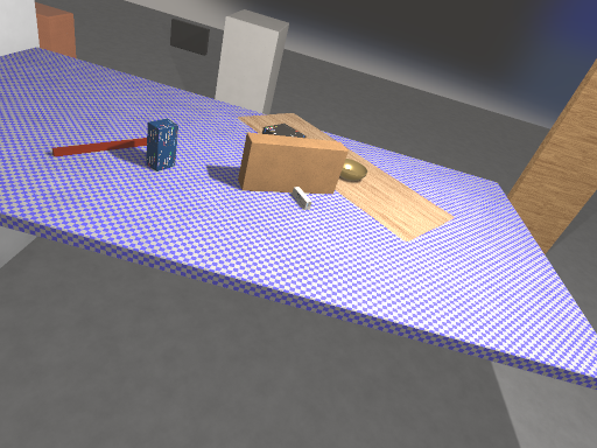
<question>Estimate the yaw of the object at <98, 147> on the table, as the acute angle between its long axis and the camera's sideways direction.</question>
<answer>44°</answer>
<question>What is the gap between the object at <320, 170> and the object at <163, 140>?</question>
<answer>13.3 centimetres</answer>
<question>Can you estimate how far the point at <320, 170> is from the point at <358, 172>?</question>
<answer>19.6 centimetres</answer>
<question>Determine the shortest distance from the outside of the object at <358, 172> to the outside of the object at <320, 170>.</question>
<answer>4.8 centimetres</answer>
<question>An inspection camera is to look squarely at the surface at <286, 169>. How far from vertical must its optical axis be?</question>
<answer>90°</answer>
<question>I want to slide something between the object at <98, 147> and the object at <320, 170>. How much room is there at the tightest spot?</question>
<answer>19.9 centimetres</answer>
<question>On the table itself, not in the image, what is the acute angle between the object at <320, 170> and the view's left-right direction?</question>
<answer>19°</answer>
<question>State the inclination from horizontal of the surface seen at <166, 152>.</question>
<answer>90°</answer>
